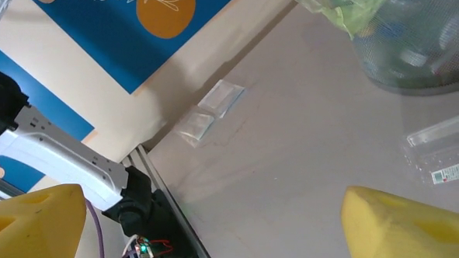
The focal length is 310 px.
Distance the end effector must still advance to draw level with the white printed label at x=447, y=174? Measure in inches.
8.0 in.
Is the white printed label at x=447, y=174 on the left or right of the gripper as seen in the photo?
Right.
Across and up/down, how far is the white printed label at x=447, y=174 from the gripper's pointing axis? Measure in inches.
10.8 in right, 6.7 in down.
